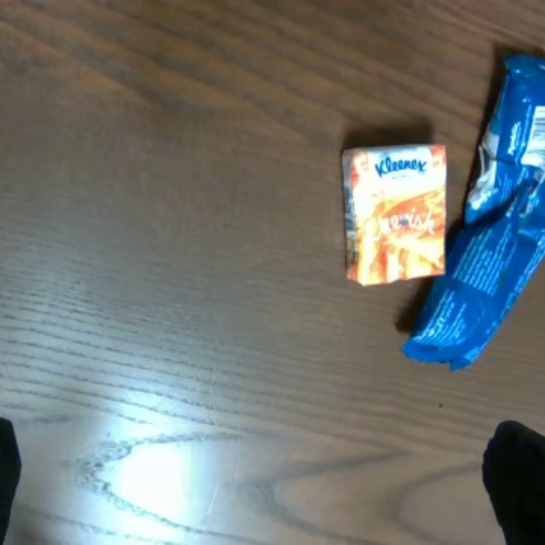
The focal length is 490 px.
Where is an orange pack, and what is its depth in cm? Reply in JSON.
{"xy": [394, 176], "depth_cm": 25.9}
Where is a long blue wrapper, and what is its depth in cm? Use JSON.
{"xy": [529, 146], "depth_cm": 27.0}
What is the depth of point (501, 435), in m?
0.09
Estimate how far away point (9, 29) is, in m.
0.24
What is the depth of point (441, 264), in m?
0.28
